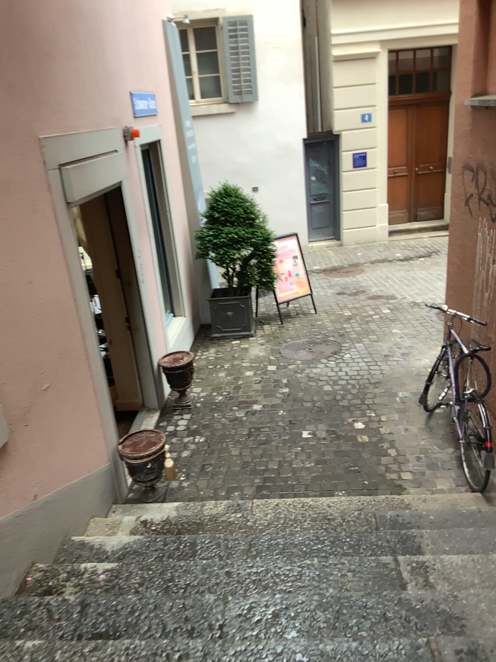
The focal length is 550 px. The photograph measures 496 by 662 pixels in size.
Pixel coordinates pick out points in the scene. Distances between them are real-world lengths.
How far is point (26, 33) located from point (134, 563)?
110 inches

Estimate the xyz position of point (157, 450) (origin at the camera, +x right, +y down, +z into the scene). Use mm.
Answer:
(-667, 942, 4090)

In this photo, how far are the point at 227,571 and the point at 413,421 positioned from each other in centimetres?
276

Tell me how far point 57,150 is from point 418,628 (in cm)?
300

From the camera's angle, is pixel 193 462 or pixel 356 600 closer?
pixel 356 600

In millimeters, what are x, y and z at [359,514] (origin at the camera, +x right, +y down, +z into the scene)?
(672, 1141, 3277)

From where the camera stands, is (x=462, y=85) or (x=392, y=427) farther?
(x=392, y=427)

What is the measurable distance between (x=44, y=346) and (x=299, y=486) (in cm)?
207

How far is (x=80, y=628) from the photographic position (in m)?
2.00

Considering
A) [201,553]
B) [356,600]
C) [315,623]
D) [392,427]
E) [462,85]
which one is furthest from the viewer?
[392,427]

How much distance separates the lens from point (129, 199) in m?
4.68

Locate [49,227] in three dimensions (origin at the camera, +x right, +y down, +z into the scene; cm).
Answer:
(-111, -54, 308)

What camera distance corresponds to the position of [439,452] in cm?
421

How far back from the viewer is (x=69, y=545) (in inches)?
118

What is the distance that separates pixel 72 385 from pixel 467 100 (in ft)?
11.7

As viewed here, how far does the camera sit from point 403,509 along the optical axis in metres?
3.35

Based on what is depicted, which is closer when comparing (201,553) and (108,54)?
(201,553)

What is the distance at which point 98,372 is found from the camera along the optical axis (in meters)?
3.70

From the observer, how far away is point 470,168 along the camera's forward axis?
4.33 metres

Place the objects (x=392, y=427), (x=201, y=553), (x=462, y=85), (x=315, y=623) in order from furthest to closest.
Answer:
(x=392, y=427)
(x=462, y=85)
(x=201, y=553)
(x=315, y=623)

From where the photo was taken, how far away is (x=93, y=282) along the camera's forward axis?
4.85 meters

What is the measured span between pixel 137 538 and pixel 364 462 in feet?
6.20

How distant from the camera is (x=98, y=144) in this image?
384cm
